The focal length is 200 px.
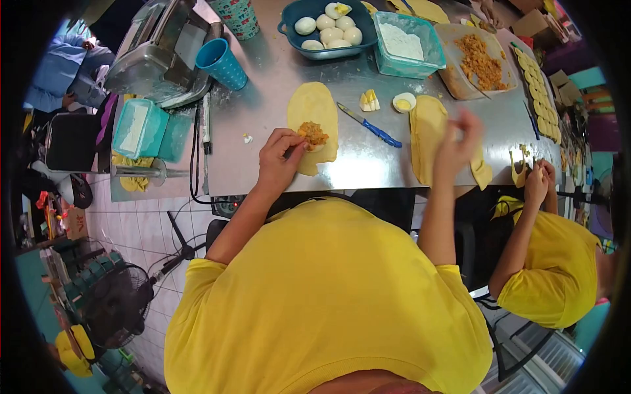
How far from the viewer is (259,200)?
0.333m

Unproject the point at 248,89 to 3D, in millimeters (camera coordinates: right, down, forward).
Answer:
(-151, -238, 372)

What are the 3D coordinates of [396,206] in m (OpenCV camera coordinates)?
(0.214, 0.019, 0.528)

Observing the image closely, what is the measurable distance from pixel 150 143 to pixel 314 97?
1.304 ft

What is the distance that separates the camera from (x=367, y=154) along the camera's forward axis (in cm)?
38.1

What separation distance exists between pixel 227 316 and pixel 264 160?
0.240m

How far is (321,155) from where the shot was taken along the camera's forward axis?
375mm

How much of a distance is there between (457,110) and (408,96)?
0.143m

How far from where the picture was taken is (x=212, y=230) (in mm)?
458

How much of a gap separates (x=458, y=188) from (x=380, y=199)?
0.244 meters

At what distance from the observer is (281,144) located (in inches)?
12.66

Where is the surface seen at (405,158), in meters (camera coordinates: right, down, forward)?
(0.178, -0.083, 0.384)

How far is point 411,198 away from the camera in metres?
0.540

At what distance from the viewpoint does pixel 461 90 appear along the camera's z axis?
1.095 ft

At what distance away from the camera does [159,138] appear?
368mm

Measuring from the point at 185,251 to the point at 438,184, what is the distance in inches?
50.42

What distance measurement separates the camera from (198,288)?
0.219 meters

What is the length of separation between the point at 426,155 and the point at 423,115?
0.277ft
